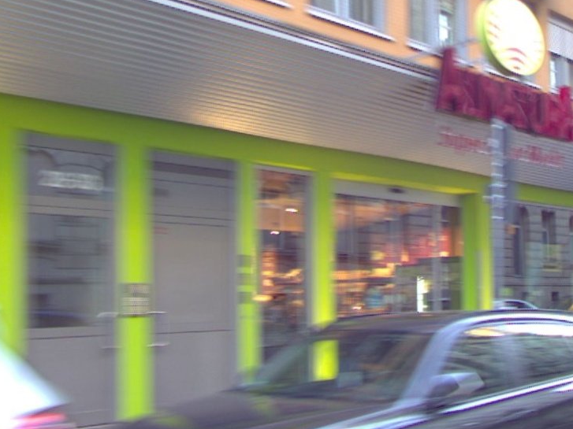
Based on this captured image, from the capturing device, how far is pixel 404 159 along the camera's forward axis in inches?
463

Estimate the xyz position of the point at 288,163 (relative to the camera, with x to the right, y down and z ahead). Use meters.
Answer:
(0.02, -0.63, 10.18)

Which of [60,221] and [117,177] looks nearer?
[117,177]

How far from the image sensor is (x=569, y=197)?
15076 mm

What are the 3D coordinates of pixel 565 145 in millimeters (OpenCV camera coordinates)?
(4469, -1061, 12901)

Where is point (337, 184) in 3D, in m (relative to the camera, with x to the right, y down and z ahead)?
(0.71, -0.40, 11.20)

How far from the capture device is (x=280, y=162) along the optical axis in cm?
1009

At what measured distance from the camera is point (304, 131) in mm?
9913

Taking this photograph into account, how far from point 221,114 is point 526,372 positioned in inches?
201

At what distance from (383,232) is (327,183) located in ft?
27.9

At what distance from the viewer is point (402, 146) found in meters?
11.2

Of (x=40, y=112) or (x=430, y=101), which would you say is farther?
(x=430, y=101)

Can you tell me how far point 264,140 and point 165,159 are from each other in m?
1.49

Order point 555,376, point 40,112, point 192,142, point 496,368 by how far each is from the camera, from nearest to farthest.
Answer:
point 496,368 < point 555,376 < point 40,112 < point 192,142

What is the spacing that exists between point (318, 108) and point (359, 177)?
7.61 feet

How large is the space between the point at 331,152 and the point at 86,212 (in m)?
3.80

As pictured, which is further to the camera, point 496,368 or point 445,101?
point 445,101

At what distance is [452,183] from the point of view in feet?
41.3

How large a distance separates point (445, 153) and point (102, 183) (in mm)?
5409

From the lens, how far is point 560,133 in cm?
1149

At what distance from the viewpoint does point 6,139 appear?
7.56 metres

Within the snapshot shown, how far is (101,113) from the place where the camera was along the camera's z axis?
8.30 meters

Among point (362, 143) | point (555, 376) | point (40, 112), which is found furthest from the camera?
point (362, 143)
